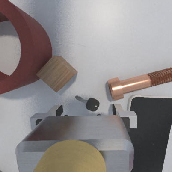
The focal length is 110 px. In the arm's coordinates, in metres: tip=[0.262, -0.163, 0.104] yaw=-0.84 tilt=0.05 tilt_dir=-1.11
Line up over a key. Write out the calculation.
Key: at (89, 103)
Spot straight below the gripper: (87, 105)
Offset right in the image ≈ 0.003 m
Offset up in the image ≈ 0.004 m
Image right, in the arm's axes = (cos(yaw), sin(yaw)) = (cos(-0.84), sin(-0.84)) = (0.667, -0.745)
Image up, in the arm's axes = (-sin(yaw), cos(yaw)) = (0.745, 0.667)
Move = offset right · image right + offset up · image up = 0.003 · (0.667, -0.745) + 0.004 · (0.745, 0.667) = (0.005, 0.000) m
Target = tip + move = (0.262, -0.163) + (0.005, 0.000) = (0.267, -0.163) m
Distance to move = √(0.005² + 0.000²) = 0.005 m
Lined up before moving (within 0.02 m)? 0.005 < 0.02, so yes
